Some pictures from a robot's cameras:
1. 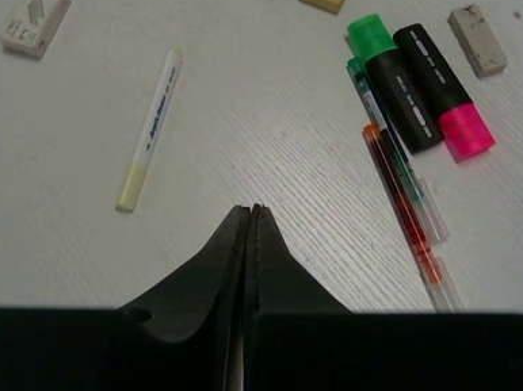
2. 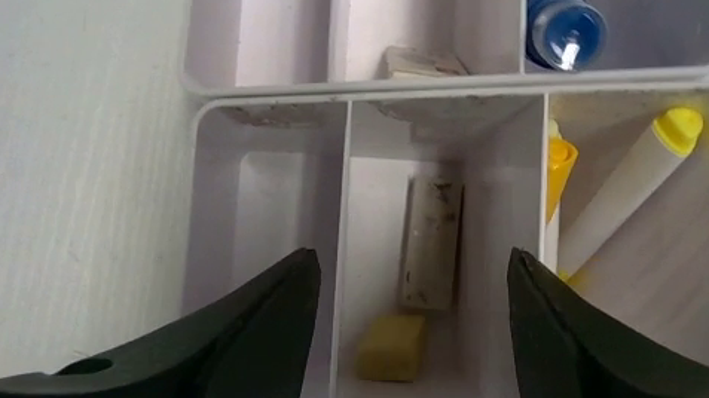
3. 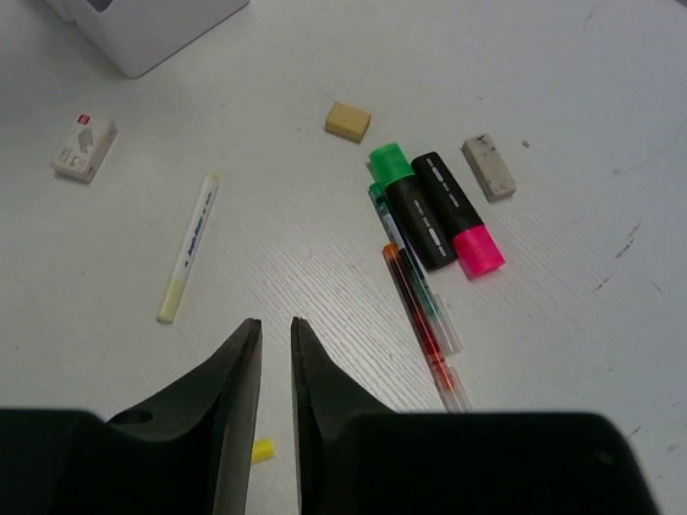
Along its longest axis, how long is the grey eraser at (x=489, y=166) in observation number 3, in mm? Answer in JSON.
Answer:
{"estimate_mm": 57}
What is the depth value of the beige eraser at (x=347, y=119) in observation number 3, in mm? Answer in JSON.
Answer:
{"estimate_mm": 390}
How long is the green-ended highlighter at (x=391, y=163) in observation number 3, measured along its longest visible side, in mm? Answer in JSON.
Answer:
{"estimate_mm": 105}
